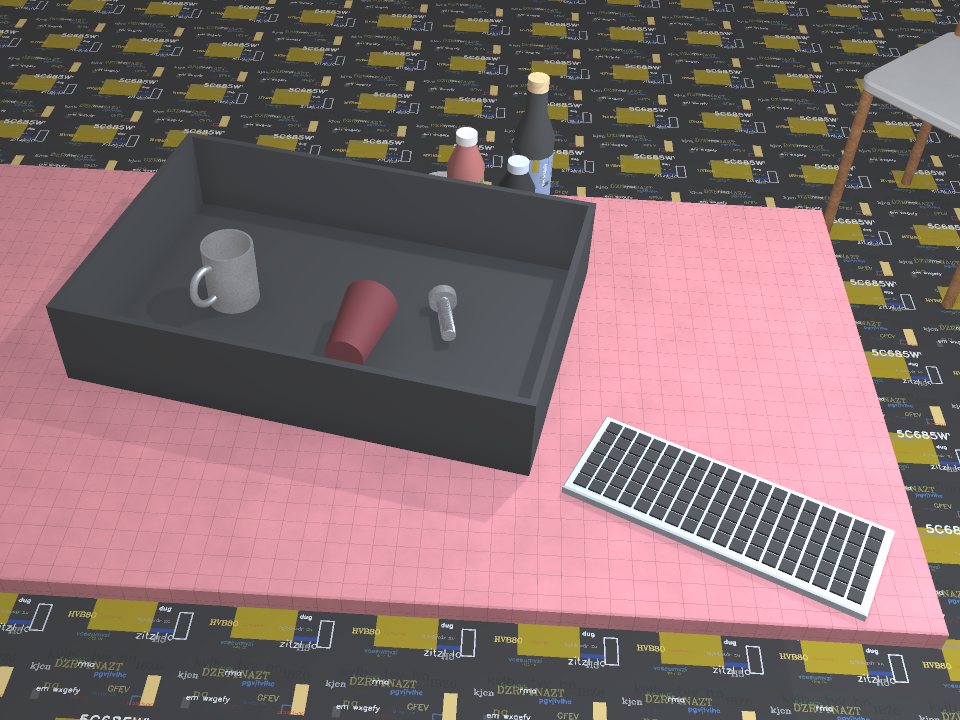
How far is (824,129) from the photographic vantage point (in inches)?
132.17

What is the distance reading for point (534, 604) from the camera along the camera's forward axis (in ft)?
3.881

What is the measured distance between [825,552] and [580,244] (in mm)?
494

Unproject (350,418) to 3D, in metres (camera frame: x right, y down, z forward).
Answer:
(-0.155, 0.070, 1.321)

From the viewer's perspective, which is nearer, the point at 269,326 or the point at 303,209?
the point at 269,326

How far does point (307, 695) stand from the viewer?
76.44 inches

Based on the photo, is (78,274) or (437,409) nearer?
(437,409)

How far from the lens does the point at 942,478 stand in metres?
2.359

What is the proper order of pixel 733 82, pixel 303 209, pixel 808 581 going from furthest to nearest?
pixel 733 82 > pixel 303 209 > pixel 808 581

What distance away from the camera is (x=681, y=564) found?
122.8 centimetres

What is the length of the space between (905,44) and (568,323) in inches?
113.19

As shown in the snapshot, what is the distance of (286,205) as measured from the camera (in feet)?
5.373

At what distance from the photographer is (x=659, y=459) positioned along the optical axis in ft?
4.331

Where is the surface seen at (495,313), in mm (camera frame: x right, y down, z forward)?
(21, -64, 1517)

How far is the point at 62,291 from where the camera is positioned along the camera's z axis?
1.340m

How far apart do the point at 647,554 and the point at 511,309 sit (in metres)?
0.432

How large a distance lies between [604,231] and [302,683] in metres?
0.963

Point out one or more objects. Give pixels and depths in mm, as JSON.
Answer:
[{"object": "keyboard", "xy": [733, 516], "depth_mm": 1258}, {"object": "cup", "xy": [360, 321], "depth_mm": 1399}]
